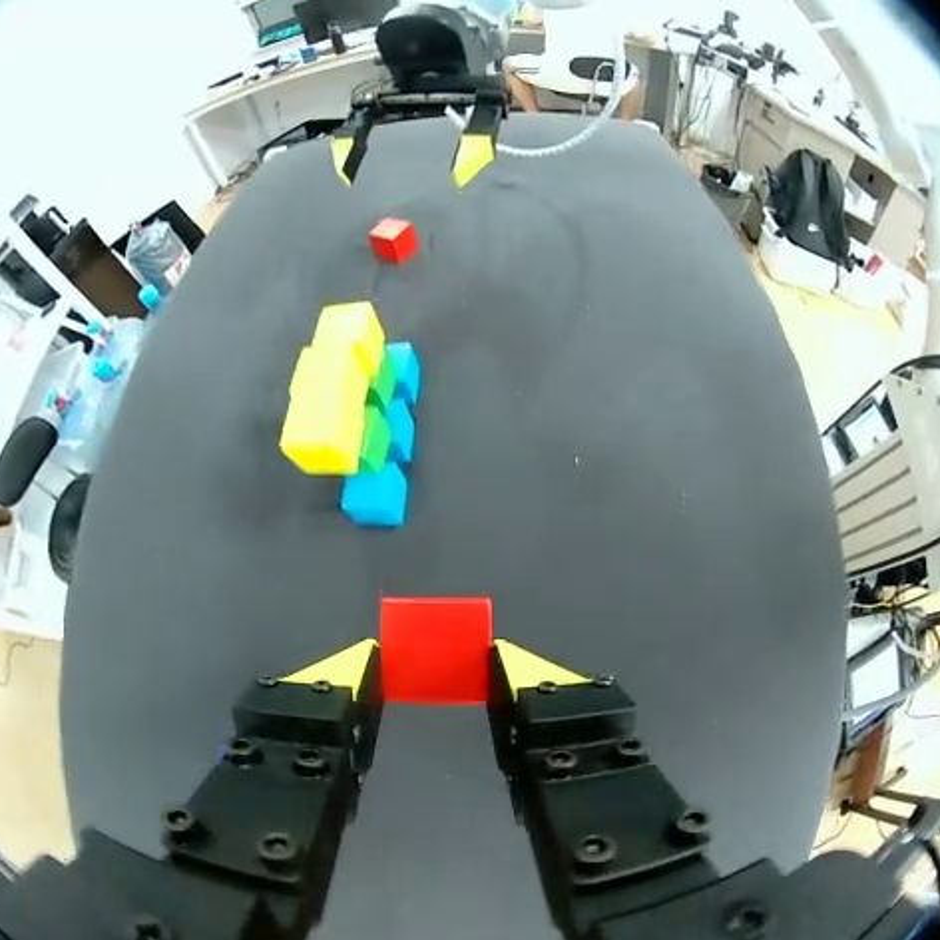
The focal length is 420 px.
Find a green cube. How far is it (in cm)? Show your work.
Pixel: (377, 439)
Edge pixels: (373, 470), (379, 410)
Apparent size = √((379 − 373)² + (470 − 410)²) = 60 px
Real size ≈ 3.4 cm
Depth = focal length × real size / apparent size = 420 × 3.4 / 60 = 23.8 cm
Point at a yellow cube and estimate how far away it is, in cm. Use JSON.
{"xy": [349, 323], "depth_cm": 21.6}
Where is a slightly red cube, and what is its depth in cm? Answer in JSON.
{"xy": [435, 638], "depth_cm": 11.0}
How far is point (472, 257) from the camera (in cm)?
34.4
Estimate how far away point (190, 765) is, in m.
0.224
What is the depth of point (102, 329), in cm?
100.7
